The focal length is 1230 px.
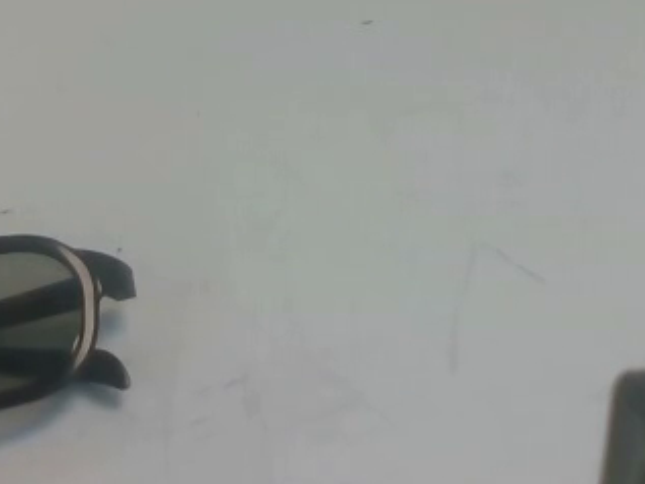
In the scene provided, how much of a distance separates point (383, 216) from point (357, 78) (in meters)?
0.075

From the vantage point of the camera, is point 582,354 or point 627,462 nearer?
point 627,462

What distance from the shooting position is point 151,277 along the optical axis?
38.3cm

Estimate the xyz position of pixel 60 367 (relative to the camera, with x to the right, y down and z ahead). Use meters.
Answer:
(-0.072, 0.034, 0.333)

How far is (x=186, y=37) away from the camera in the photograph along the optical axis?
47.9 cm

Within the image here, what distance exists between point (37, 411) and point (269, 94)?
0.157 metres

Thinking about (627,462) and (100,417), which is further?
(100,417)

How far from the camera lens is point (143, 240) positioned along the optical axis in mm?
395

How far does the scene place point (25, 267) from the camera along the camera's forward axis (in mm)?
342

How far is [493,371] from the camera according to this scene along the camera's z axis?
0.346 m

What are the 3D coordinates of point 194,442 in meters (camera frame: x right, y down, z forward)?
(-0.035, 0.055, 0.334)

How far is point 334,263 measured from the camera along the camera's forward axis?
0.381 m

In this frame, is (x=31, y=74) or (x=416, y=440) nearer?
(x=416, y=440)

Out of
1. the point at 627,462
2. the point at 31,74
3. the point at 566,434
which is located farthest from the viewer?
the point at 31,74

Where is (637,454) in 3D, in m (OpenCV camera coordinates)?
(0.027, 0.019, 0.111)

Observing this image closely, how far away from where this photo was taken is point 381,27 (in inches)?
18.60

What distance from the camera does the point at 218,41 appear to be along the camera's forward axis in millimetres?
475

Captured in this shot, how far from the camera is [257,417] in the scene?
0.339m

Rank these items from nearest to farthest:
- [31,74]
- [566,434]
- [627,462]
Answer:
[627,462] → [566,434] → [31,74]

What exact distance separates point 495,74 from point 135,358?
17.3 centimetres

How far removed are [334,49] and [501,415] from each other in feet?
0.598

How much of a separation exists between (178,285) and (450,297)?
0.273 feet
